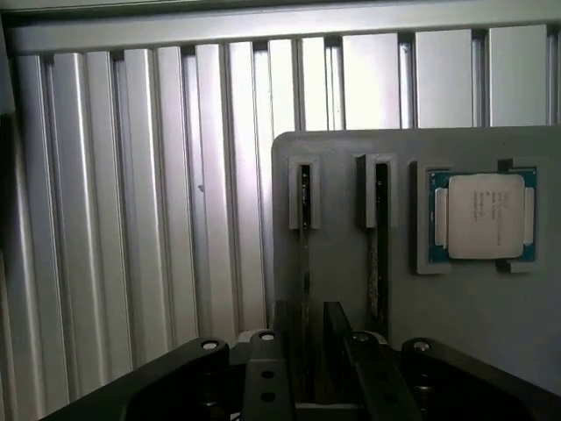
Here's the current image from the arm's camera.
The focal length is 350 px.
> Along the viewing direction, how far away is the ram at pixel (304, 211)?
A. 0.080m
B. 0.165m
B
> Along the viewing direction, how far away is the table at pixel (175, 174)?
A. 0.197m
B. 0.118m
A
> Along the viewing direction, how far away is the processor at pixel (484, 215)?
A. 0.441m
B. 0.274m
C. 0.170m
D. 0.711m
C
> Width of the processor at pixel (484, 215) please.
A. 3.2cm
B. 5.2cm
B
